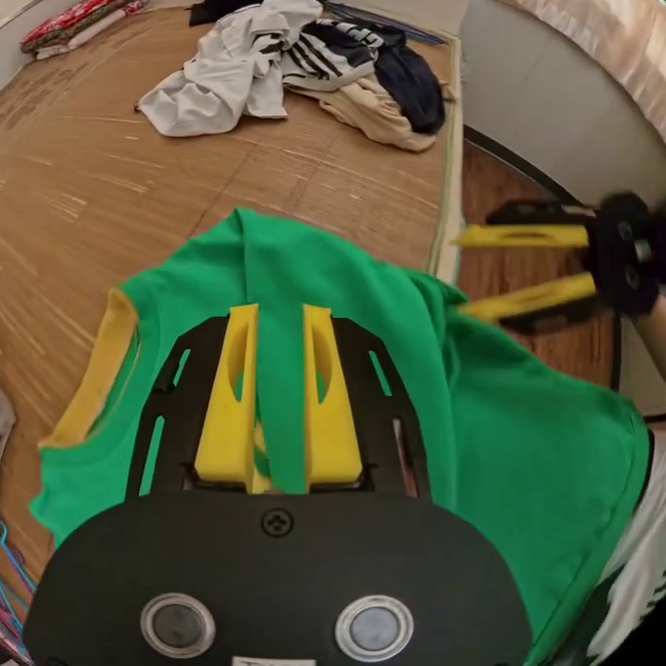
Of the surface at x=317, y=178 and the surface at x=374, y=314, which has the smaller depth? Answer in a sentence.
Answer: I'd say the surface at x=374, y=314.
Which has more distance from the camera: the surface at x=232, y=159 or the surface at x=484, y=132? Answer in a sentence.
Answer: That's the surface at x=484, y=132.
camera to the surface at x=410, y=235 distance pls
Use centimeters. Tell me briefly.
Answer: 32.2 cm or so.
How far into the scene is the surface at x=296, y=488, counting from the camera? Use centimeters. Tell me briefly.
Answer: Close to 21.3 cm.
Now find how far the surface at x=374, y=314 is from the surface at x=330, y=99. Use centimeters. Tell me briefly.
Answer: Close to 38.1 cm.
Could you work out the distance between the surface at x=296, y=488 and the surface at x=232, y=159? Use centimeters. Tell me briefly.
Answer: Roughly 39.9 cm.
